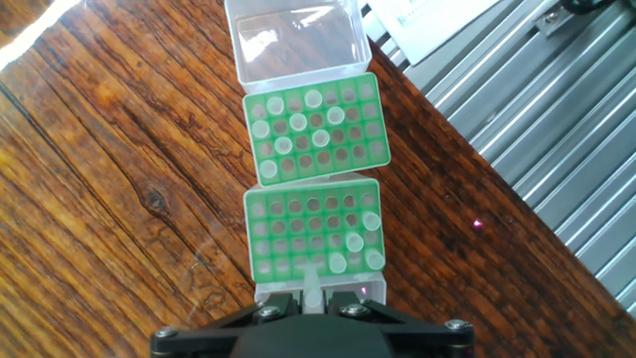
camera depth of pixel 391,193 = 55 centimetres
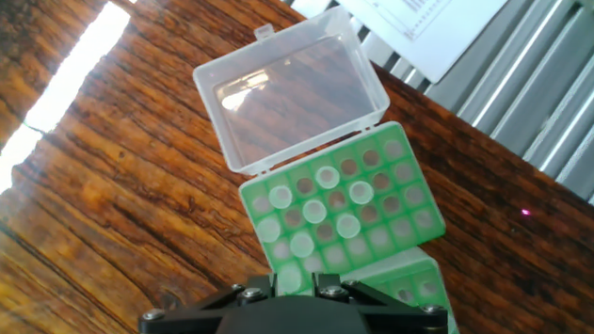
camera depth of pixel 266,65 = 38 centimetres
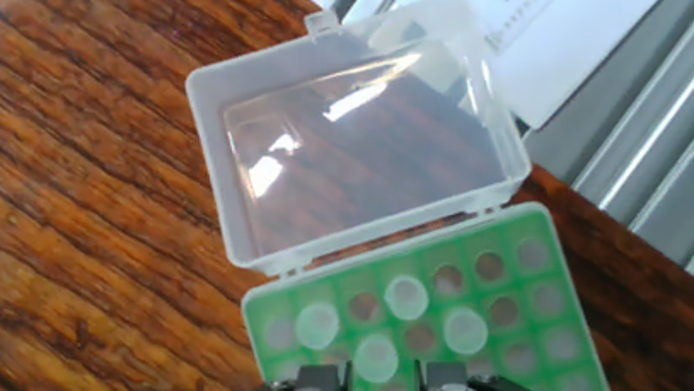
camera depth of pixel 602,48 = 42 centimetres
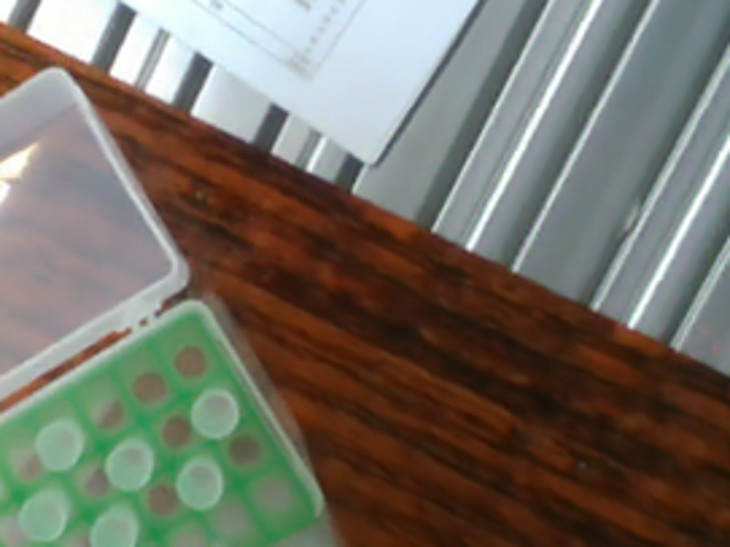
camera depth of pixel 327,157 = 54 centimetres
